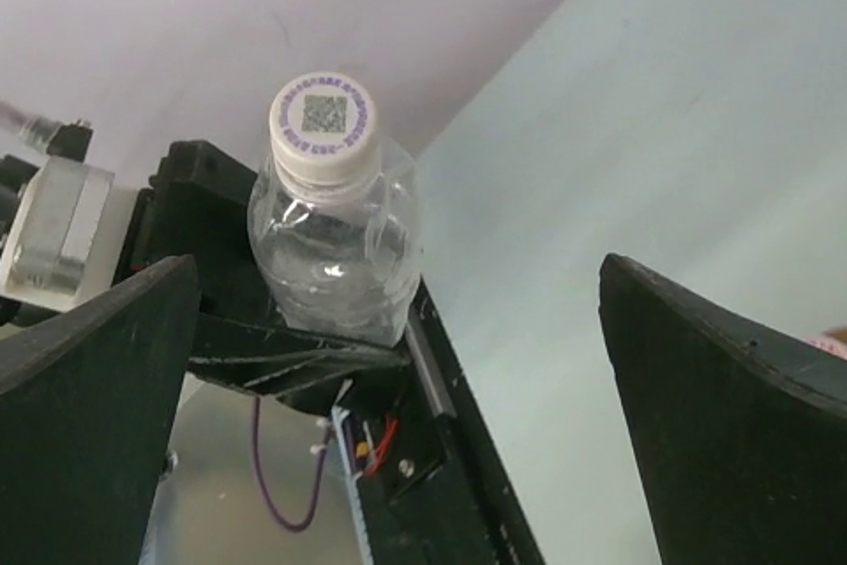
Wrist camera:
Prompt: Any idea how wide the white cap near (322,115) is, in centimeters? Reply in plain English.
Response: It's about 2.8 centimetres across.

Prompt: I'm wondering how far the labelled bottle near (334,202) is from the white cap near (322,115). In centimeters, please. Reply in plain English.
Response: Roughly 3.1 centimetres.

